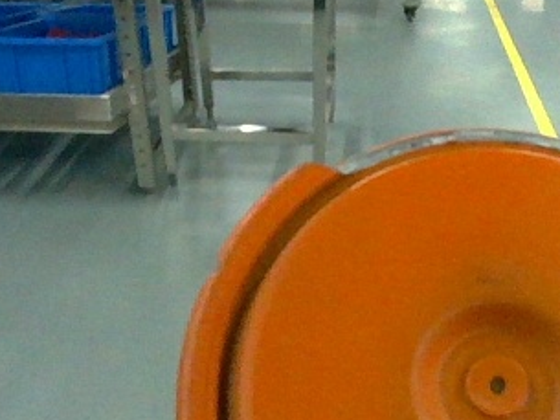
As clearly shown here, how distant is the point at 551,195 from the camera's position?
0.218ft

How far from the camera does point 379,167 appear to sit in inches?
2.75

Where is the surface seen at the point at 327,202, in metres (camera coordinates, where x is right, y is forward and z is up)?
(0.005, 0.070, 0.001)

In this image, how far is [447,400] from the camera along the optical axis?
0.070 metres

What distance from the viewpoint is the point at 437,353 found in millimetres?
70

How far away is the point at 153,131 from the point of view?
246.6cm

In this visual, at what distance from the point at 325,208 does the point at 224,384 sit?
0.063 feet

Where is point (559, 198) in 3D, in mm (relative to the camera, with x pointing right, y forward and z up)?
(26, 66, 1)

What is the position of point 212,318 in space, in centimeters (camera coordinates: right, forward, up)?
(-0.6, 7.0, -1.0)

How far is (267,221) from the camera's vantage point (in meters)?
0.070

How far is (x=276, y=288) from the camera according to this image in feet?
0.229

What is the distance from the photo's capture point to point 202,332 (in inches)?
2.78

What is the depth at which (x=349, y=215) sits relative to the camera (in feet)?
0.228
